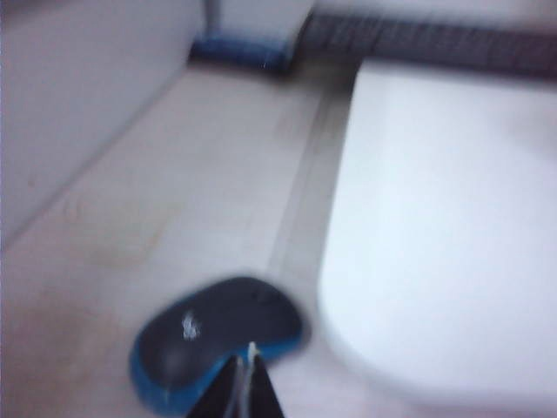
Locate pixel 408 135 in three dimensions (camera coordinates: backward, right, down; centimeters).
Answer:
(-31.6, 9.8, -5.9)

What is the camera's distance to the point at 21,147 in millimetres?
281

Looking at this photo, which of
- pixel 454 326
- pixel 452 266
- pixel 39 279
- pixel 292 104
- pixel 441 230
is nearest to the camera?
pixel 454 326

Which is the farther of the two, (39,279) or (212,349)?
(39,279)

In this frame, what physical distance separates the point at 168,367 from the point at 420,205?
172 millimetres

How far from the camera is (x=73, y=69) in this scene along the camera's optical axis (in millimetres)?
318

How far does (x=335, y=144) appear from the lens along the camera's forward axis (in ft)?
1.321

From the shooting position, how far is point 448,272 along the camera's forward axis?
0.211 meters

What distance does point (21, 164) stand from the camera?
28.4cm

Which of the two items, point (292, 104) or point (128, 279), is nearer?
point (128, 279)

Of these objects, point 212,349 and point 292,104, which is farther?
point 292,104

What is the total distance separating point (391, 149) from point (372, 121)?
0.140ft

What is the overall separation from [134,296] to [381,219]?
0.163m

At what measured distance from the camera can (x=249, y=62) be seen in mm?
503

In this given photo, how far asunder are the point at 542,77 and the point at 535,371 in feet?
1.055

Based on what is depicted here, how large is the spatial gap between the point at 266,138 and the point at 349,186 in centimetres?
16.7

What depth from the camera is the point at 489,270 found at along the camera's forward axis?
214 mm

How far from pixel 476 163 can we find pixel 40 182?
0.327 m

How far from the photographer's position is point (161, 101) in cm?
45.2

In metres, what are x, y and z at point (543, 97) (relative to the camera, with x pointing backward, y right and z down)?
(-0.382, 0.248, -0.108)

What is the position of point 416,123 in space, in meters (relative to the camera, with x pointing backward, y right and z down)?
(-0.331, 0.109, -0.073)

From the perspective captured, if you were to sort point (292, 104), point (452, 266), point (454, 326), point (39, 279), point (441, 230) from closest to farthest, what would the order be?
point (454, 326), point (452, 266), point (441, 230), point (39, 279), point (292, 104)

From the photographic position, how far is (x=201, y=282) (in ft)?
0.867
